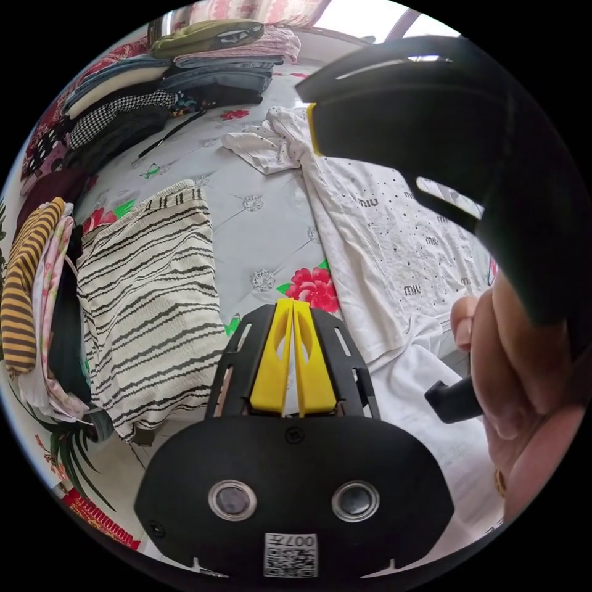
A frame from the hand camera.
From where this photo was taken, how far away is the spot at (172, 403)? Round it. Around 0.14 m.
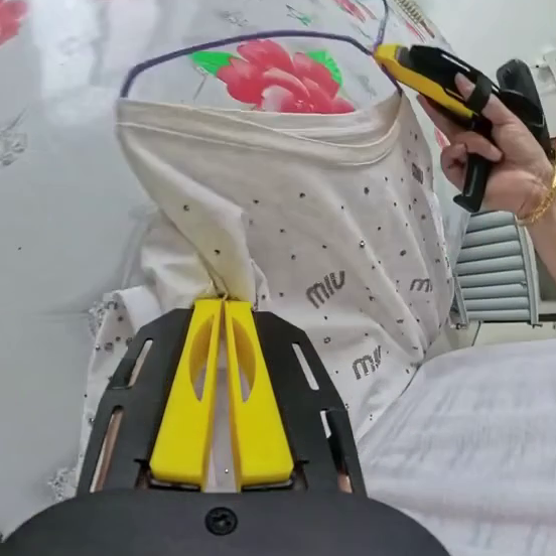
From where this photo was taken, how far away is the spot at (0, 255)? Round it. Around 0.12 m.
